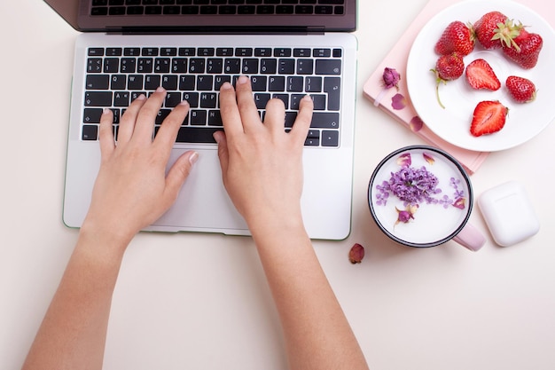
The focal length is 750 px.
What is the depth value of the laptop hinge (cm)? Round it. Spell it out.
Seventy-seven centimetres.

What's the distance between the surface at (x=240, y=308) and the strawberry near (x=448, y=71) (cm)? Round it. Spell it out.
Thirty-two centimetres.

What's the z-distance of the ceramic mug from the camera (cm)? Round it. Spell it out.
Seventy-two centimetres.

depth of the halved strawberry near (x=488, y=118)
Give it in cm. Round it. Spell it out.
Seventy-four centimetres.

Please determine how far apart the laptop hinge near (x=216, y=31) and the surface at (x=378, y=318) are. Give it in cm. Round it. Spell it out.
Thirty-four centimetres.

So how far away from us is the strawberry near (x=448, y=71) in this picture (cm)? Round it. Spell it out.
Seventy-four centimetres.

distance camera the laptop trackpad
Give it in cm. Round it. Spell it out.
Seventy-six centimetres.

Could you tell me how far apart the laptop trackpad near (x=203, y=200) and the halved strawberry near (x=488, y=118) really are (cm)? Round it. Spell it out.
Thirty centimetres.

